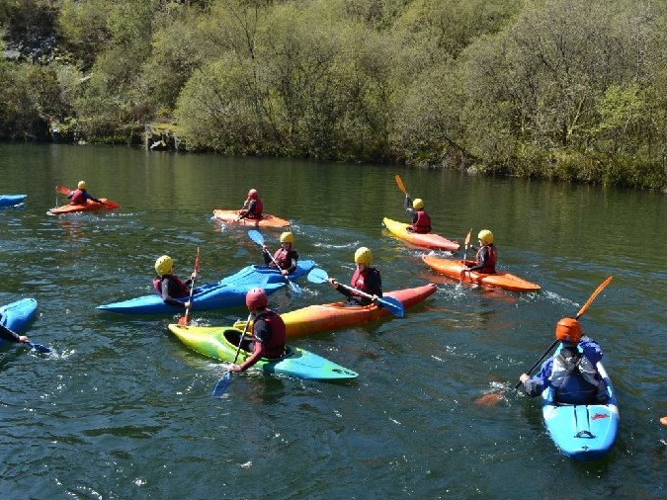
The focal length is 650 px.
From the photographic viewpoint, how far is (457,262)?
15.5 m

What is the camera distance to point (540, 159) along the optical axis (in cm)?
3724

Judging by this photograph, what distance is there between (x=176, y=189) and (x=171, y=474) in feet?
76.7

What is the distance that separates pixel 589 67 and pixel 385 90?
16.0m

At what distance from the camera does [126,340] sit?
10.8 meters

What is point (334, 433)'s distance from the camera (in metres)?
7.97

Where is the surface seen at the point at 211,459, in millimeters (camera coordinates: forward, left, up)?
(7314, 1378, -2381)

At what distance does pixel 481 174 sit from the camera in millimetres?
40215

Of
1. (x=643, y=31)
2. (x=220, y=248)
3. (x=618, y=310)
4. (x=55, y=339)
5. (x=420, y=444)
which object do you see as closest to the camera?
(x=420, y=444)

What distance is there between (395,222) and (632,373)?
1144cm

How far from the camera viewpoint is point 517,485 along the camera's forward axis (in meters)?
6.90

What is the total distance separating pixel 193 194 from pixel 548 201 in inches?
616

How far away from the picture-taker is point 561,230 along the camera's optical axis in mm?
21544

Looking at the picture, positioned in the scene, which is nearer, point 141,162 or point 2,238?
point 2,238

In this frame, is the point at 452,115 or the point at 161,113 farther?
the point at 161,113

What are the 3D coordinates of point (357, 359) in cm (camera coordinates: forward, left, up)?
(1030, -38, -174)

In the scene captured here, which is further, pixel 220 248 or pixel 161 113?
pixel 161 113

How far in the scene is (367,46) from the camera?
48191 millimetres

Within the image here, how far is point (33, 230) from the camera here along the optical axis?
18.8 meters

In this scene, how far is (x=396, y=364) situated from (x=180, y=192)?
20201 millimetres

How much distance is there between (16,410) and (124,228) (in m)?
11.9

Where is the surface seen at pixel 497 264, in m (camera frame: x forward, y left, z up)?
(16.83, -4.28, -0.37)

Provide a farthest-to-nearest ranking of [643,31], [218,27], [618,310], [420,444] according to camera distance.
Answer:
[218,27] → [643,31] → [618,310] → [420,444]
